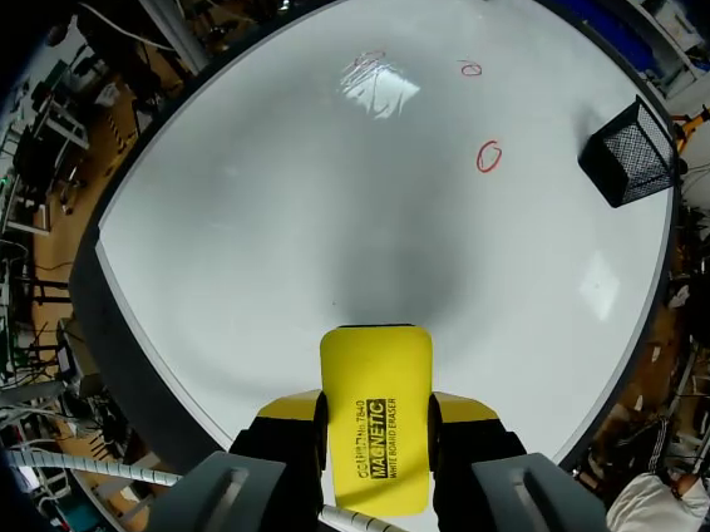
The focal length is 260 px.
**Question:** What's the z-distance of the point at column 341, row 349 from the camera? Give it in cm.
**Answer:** Looks like 10.0 centimetres.

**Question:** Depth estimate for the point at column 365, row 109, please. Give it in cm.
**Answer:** 20.8 centimetres.

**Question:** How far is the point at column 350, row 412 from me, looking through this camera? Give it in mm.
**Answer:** 94 millimetres.

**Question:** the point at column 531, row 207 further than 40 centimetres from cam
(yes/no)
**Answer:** no

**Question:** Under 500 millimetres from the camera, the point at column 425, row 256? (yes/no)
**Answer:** yes

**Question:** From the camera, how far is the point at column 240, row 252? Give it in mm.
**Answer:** I'd say 200 millimetres.

